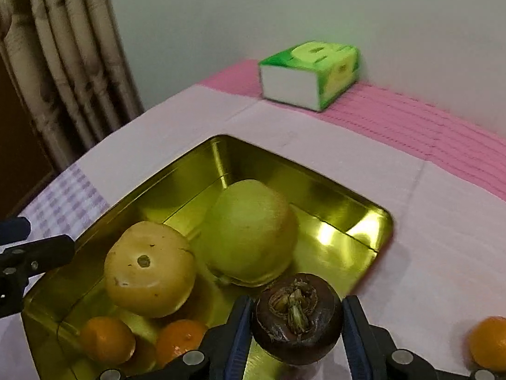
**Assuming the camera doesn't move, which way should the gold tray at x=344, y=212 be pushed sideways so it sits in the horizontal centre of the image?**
Left

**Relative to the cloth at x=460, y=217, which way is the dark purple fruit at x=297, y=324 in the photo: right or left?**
Left

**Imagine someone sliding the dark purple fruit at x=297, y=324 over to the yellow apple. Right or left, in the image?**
Left

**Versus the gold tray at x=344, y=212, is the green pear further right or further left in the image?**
Left

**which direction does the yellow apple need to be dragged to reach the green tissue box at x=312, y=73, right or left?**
Right

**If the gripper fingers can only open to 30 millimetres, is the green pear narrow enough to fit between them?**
No

